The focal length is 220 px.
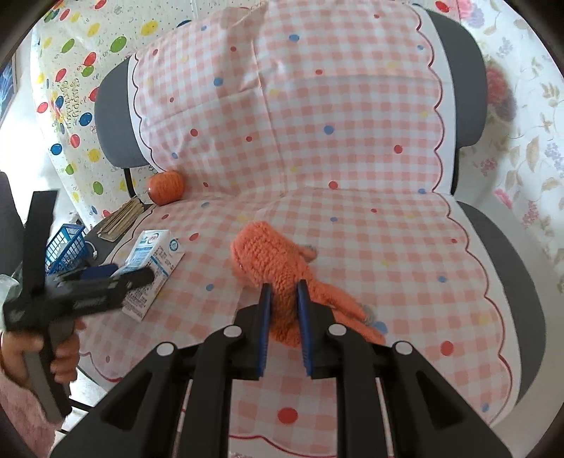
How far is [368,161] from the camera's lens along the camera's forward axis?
314mm

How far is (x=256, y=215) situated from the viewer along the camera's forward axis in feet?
0.978

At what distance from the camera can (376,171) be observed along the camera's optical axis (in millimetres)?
319

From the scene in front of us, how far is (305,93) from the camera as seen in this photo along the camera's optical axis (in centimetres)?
26.2

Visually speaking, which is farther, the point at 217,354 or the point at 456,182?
the point at 456,182

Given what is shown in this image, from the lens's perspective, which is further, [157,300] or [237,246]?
[157,300]

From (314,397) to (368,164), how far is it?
1.066 feet

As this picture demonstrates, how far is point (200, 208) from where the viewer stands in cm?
34.0

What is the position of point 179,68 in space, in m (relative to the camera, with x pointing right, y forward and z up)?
(-0.171, 0.251, 0.285)

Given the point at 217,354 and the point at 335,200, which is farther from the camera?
the point at 335,200

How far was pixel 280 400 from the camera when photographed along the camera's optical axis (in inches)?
5.19

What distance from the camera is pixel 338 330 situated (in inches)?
3.09

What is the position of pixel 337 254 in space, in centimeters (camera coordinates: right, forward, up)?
(6.1, 23.3, -1.8)

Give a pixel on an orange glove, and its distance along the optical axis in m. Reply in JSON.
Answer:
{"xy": [271, 261], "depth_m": 0.137}

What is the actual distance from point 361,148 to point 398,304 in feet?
0.788

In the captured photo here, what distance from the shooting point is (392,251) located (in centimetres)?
22.7

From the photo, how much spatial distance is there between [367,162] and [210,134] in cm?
25.8

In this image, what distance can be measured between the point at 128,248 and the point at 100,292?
21.9 centimetres
